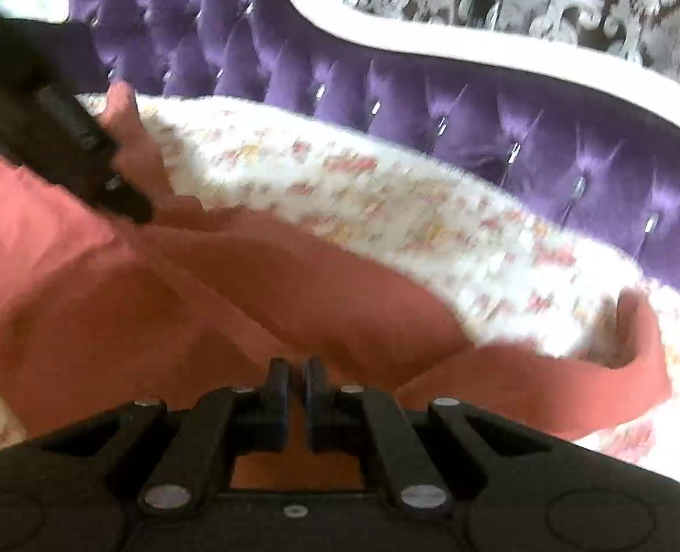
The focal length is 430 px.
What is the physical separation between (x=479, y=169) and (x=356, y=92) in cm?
20.0

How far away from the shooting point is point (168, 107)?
594 millimetres

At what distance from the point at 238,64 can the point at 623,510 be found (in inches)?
27.87

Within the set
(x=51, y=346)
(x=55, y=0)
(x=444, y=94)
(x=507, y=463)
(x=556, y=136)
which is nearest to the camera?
(x=507, y=463)

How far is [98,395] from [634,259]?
0.51 metres

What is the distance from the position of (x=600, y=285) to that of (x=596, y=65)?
24.5cm

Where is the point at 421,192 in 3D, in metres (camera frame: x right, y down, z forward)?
(0.087, -0.088, 0.452)

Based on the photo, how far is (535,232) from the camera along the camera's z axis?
430mm

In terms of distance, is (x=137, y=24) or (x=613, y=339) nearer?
(x=613, y=339)

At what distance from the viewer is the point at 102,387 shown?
21.3 cm

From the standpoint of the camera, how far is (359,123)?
565mm

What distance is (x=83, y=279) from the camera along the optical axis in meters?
0.27

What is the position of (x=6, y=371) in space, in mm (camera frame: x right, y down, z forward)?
(-204, 61, 207)

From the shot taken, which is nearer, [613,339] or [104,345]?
[104,345]

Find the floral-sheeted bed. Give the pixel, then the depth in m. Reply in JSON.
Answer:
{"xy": [352, 191], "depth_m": 0.433}

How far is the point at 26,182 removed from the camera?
348 millimetres

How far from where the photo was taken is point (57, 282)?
0.859ft

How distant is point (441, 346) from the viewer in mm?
268
